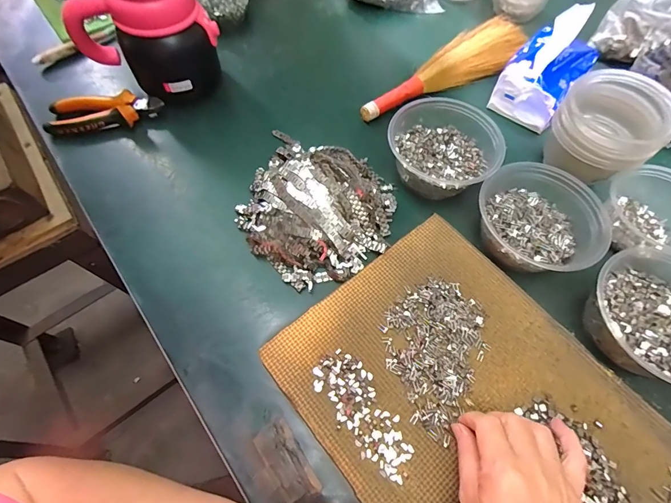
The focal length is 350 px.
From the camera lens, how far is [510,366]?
0.352 meters

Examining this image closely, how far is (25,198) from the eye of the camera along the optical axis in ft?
1.299

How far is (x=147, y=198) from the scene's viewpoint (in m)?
0.425

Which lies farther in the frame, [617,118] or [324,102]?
[324,102]

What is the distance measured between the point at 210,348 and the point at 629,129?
53.8cm

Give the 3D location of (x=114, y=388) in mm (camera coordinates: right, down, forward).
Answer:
(-689, 429, 1096)

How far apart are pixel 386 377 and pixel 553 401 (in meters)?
0.163

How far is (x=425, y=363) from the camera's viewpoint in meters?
0.346

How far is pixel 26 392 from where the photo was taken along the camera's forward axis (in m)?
1.058

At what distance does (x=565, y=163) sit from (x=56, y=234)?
0.644m

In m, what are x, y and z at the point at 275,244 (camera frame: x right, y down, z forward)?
(-0.068, -0.008, 0.394)

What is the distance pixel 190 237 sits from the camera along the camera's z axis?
16.49 inches

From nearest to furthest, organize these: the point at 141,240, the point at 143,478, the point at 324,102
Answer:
the point at 143,478, the point at 141,240, the point at 324,102

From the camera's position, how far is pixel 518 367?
0.352 m

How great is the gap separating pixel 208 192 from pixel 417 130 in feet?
0.942

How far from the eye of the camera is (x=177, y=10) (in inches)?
16.53

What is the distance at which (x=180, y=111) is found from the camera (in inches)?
20.07

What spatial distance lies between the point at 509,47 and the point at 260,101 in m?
0.399

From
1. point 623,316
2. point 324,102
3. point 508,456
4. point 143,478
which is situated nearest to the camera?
point 508,456

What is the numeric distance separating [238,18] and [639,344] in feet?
2.288

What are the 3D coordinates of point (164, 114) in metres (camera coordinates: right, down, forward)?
(-0.242, -0.193, 0.499)

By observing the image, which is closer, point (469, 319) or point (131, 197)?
point (469, 319)

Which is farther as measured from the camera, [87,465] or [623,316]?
[623,316]
